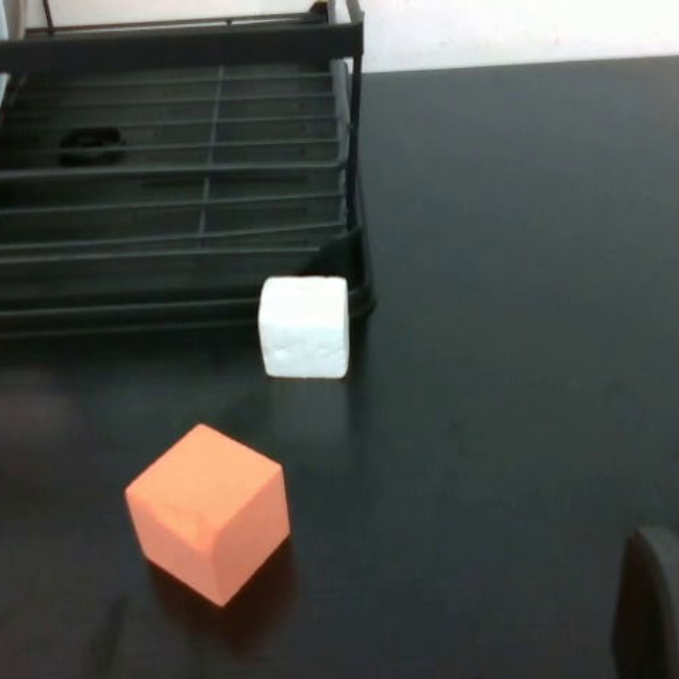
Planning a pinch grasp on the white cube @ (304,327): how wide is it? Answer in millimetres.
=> ~38 millimetres
